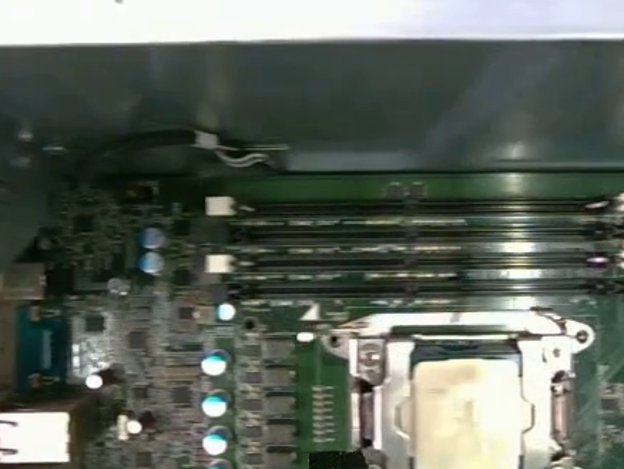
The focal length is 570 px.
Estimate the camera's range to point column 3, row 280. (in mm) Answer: Approximately 186 mm.
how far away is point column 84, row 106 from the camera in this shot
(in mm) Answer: The camera is 135 mm from point column 84, row 106.
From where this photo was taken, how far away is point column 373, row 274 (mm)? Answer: Point column 373, row 274 sits about 214 mm away.
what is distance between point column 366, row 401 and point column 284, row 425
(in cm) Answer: approx 3.2 cm
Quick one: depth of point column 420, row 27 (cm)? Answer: Somewhere near 6.8 cm.
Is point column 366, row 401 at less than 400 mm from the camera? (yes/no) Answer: Yes.
